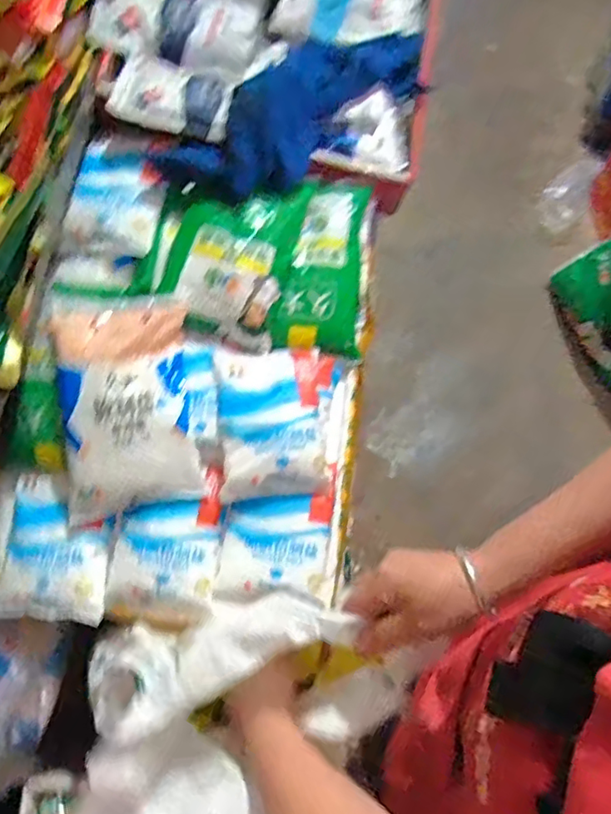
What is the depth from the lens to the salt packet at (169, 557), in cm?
61.4
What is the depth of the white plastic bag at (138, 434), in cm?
61.3
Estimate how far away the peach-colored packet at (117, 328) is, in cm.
61.9
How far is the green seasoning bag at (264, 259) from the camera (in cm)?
65.8
